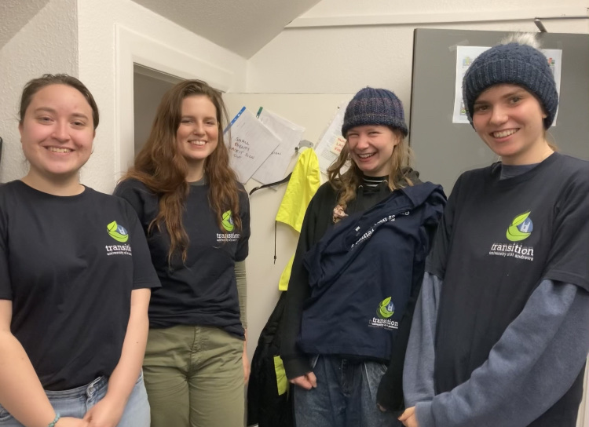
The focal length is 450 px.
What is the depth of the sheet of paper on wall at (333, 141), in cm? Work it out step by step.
Edges: (347, 102), (323, 181)
Real size ~ 40.6 cm
Size in pixels = sqrt((347 - 323)**2 + (181 - 102)**2) = 83 px
Depth = focal length * real size / size in pixels = 450 * 40.6 / 83 = 220.1 cm
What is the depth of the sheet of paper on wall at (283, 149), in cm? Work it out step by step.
Edges: (284, 118), (256, 181)
Real size ~ 34.5 cm
Size in pixels = sqrt((284 - 256)**2 + (181 - 118)**2) = 69 px
Depth = focal length * real size / size in pixels = 450 * 34.5 / 69 = 225.0 cm
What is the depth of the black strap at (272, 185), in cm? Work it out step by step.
Edges: (248, 194), (291, 176)
Real size ~ 23.1 cm
Size in pixels = sqrt((291 - 248)**2 + (194 - 176)**2) = 47 px
Depth = focal length * real size / size in pixels = 450 * 23.1 / 47 = 221.2 cm
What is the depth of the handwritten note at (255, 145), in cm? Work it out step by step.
Edges: (276, 135), (238, 180)
Real size ~ 29.4 cm
Size in pixels = sqrt((276 - 238)**2 + (180 - 135)**2) = 59 px
Depth = focal length * real size / size in pixels = 450 * 29.4 / 59 = 224.2 cm
